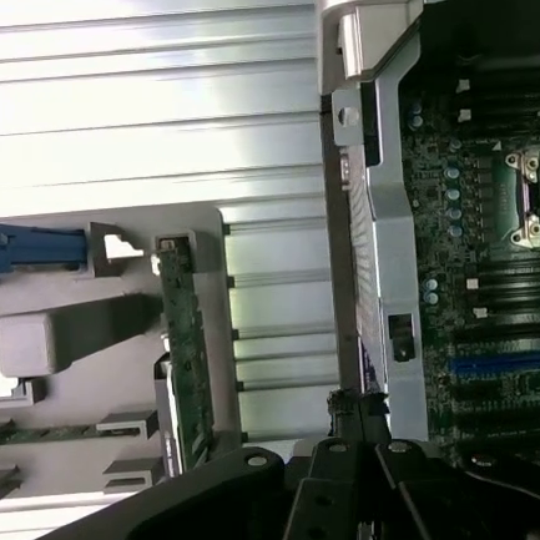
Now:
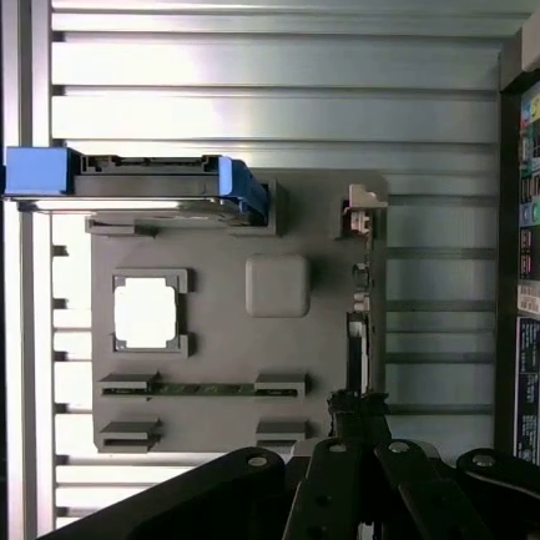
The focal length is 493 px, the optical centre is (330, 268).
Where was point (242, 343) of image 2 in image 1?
[91, 384]
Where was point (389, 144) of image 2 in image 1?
[220, 174]
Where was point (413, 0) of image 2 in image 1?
[231, 28]
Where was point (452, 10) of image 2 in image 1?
[270, 35]
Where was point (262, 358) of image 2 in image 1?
[113, 397]
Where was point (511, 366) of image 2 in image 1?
[357, 386]
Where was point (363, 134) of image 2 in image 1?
[193, 166]
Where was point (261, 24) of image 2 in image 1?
[83, 66]
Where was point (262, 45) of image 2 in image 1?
[86, 87]
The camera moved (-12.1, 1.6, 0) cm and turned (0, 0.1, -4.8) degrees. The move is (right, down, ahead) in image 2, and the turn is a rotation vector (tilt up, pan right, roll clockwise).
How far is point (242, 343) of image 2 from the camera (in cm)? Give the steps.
In image 1: (91, 384)
Lens distortion: small
Corrected for the turn = (91, 384) rotated by (0, -0.1, 4.8) degrees = (81, 364)
Shift in x = 81 - 242 = -161 px
Pixels from centre = 81 - 330 = -249 px
Depth = (focal length * move right - pixels from centre * move ahead) / shift = (493 * (-12.1) - (-249) * 0) / (-161) = (-5965.3 - 0) / (-161) = -5965.3 / (-161) = 37.1 cm
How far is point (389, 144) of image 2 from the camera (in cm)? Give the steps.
In image 1: (220, 174)
Lens distortion: small
Corrected for the turn = (220, 174) rotated by (0, -0.1, 4.8) degrees = (227, 165)
Shift in x = 227 - 389 = -162 px
Pixels from centre = 227 - 330 = -103 px
Depth = (focal length * move right - pixels from centre * move ahead) / shift = (493 * (-12.1) - (-103) * 0) / (-162) = (-5965.3 - 0) / (-162) = -5965.3 / (-162) = 36.8 cm
